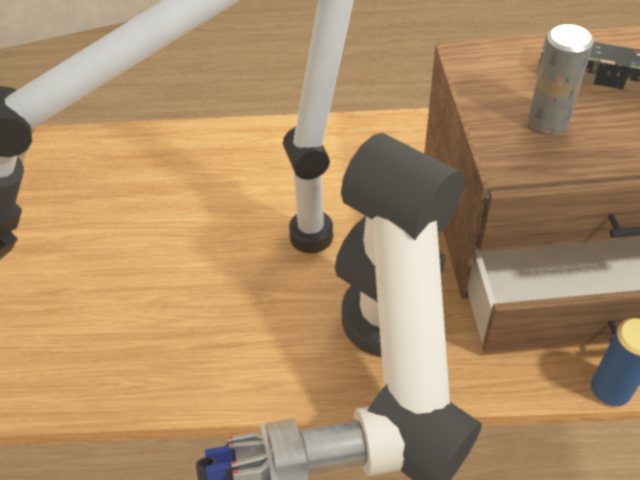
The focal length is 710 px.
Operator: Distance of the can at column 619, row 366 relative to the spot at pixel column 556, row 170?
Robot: 250 mm.
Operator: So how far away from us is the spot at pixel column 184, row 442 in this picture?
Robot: 1914 mm.
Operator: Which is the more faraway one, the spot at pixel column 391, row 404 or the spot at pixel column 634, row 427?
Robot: The spot at pixel column 634, row 427.
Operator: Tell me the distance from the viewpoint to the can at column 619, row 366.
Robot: 856 mm.
